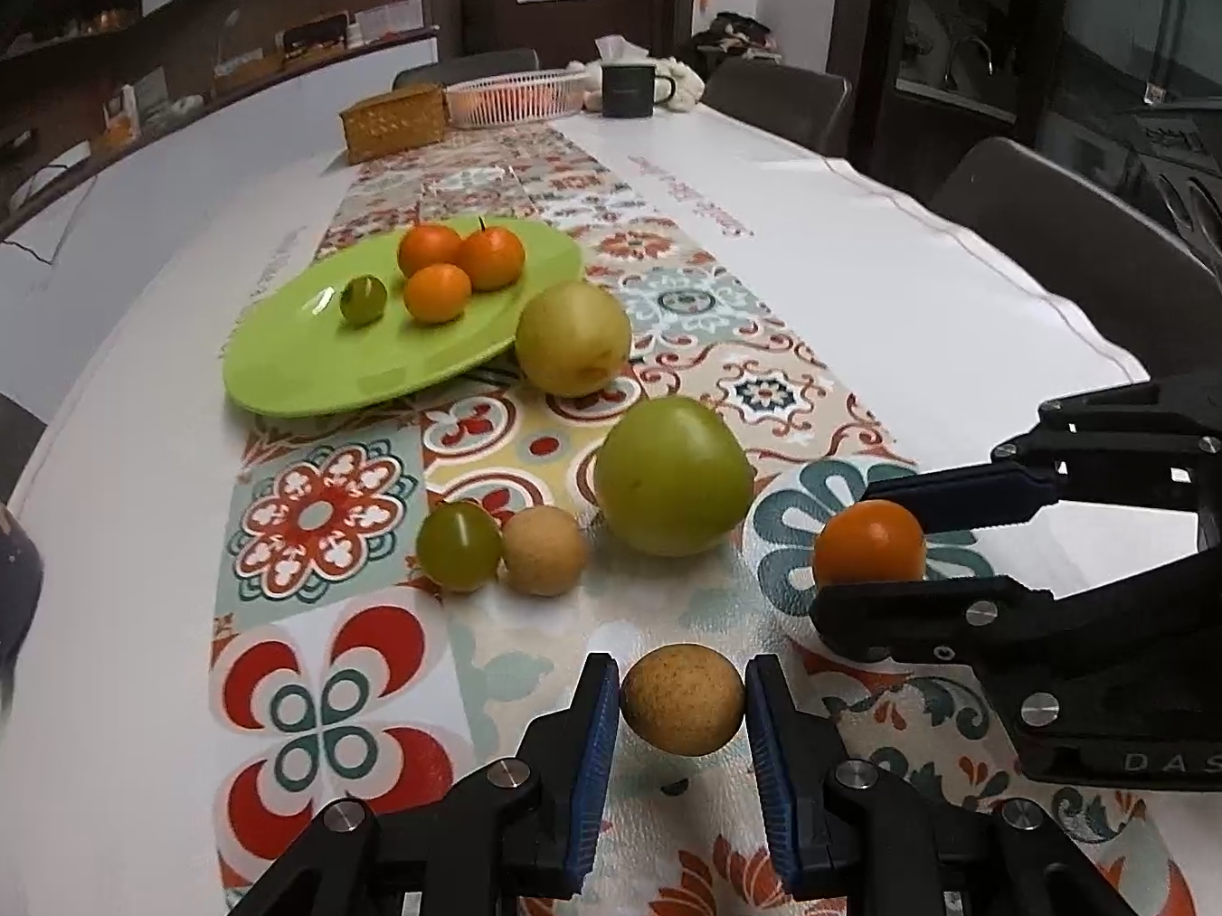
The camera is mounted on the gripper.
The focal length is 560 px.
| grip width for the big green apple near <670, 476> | 5 centimeters |
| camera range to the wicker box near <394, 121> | 58 centimeters |
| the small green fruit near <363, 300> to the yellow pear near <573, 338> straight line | 15 centimeters |
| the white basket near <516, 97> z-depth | 66 centimeters |
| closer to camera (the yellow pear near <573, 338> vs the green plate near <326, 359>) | The yellow pear |
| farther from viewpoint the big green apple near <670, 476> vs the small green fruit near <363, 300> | The small green fruit |
